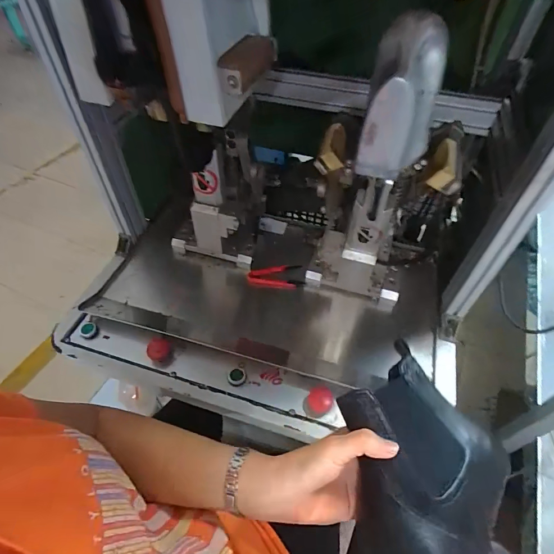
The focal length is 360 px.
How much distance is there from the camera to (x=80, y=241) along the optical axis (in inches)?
84.35

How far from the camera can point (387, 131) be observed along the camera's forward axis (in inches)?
10.86

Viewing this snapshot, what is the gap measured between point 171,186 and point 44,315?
4.957ft

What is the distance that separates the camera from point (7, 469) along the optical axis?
218mm

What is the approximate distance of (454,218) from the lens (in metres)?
0.900

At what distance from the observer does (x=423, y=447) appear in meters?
0.322

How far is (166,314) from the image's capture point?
67.5 cm

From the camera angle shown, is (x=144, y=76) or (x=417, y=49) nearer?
(x=417, y=49)

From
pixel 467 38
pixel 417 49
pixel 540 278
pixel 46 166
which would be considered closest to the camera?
pixel 417 49

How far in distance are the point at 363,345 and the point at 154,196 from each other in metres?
0.557

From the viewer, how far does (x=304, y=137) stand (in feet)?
2.922

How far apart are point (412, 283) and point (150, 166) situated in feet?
1.923

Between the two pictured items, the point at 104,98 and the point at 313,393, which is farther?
the point at 313,393

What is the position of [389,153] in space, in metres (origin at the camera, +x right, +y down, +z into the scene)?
(0.096, -0.106, 0.304)

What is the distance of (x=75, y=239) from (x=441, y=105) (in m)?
2.141

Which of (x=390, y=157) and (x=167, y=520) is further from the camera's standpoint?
(x=167, y=520)

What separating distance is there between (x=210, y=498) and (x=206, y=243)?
0.493 metres

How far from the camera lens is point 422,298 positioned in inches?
29.54

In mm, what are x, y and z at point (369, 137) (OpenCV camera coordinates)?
(75, -112, 285)

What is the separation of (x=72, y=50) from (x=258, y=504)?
1.727 feet

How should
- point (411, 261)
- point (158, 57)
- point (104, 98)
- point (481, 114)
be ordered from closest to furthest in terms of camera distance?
point (158, 57)
point (104, 98)
point (481, 114)
point (411, 261)

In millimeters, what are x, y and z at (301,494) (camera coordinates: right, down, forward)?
(21, 187, 306)

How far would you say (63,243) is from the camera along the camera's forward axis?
2137mm
